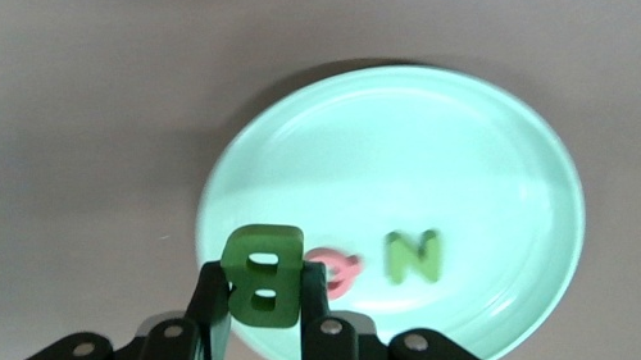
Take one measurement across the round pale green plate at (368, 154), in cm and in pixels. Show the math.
True size ~ 18.6 cm
Edge pixels: (244, 129), (573, 272)
Apparent size = sqrt((573 - 244)**2 + (272 - 129)**2) = 359 px
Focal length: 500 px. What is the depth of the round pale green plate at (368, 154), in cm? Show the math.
Depth = focal length * true size / apparent size = 500 * 18.6 / 359 = 25.9 cm
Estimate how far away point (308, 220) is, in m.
0.279
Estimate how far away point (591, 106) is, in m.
0.255
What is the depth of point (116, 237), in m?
0.293
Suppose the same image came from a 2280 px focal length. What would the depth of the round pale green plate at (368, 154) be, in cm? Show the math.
Depth = focal length * true size / apparent size = 2280 * 18.6 / 359 = 118.1 cm
